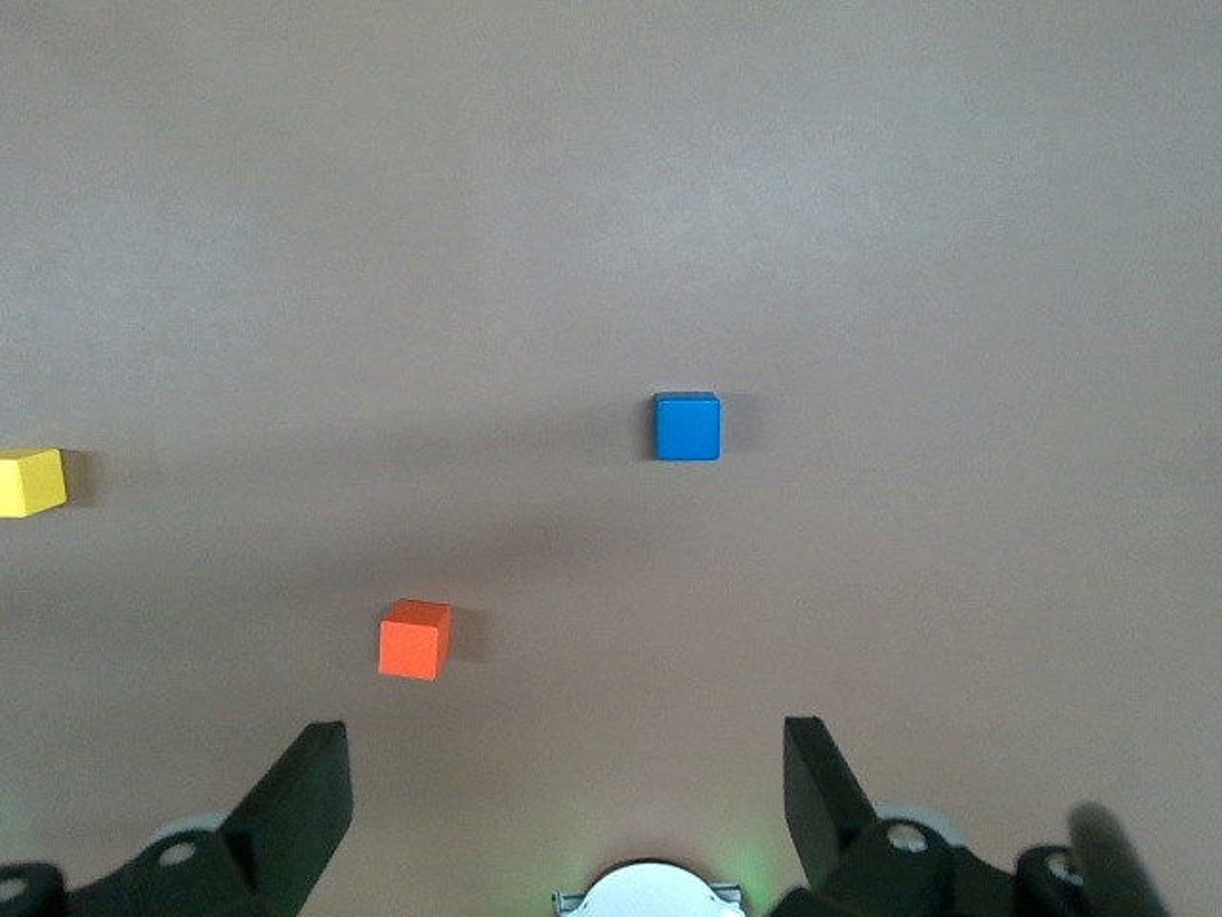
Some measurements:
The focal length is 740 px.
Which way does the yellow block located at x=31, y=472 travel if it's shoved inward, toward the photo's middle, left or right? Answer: Right
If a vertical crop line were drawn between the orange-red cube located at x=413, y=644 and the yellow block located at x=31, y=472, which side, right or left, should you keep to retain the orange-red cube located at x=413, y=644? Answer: Right
